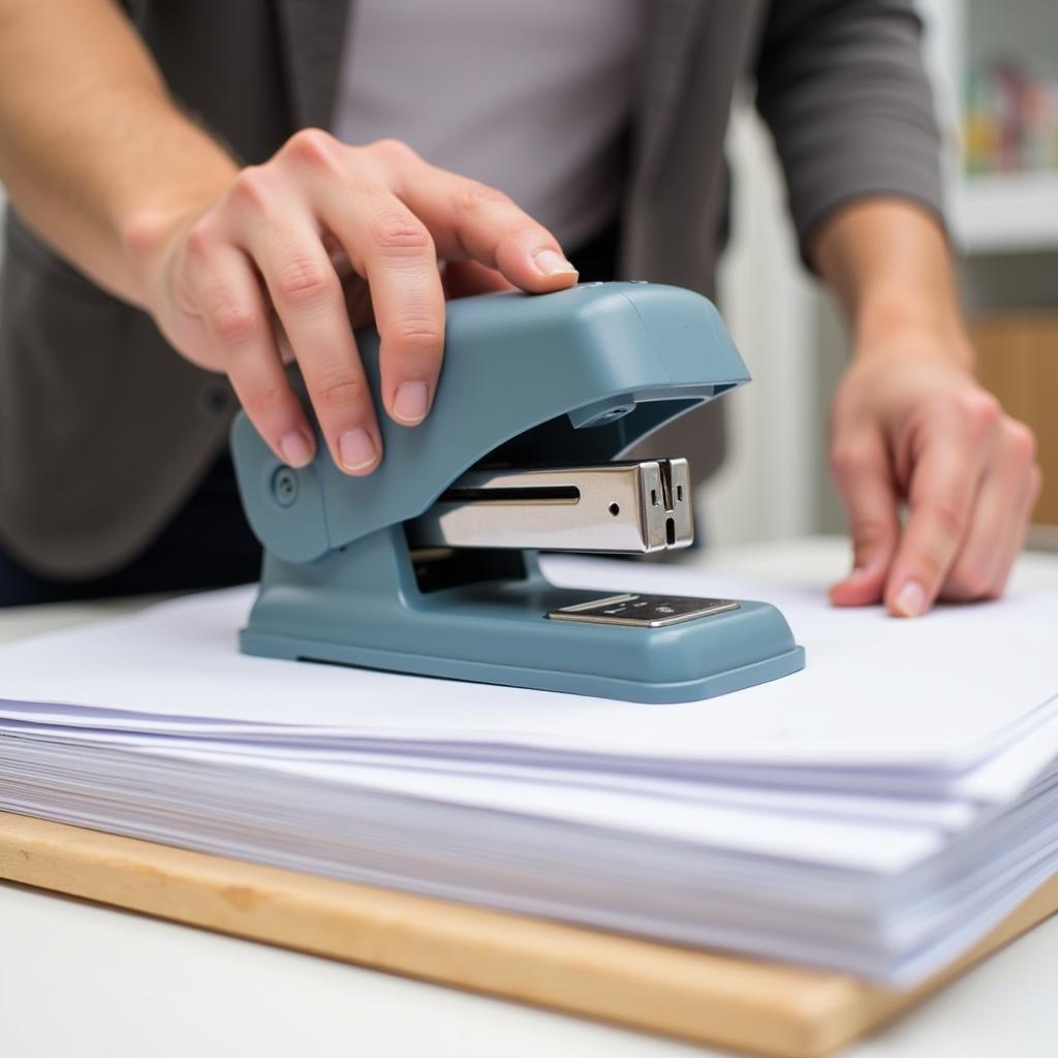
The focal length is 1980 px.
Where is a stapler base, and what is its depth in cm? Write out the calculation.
Position in the image: (503, 632)
Opposite edges: (258, 603), (800, 666)
Apparent size = sqrt((800 - 258)^2 + (666 - 603)^2) = 546 px
Physical size ≈ 15.2 cm
Distance from the camera = focal length * physical size / apparent size = 1980 * 15.2 / 546 = 55.1 cm
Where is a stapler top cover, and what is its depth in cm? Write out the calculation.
Position in the image: (502, 401)
Opposite edges: (249, 516), (718, 316)
Apparent size = sqrt((718 - 249)^2 + (516 - 316)^2) = 510 px
Physical size ≈ 13.8 cm
Distance from the camera = focal length * physical size / apparent size = 1980 * 13.8 / 510 = 53.6 cm
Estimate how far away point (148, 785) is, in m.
0.505
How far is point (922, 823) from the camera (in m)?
0.421
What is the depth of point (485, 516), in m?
0.565
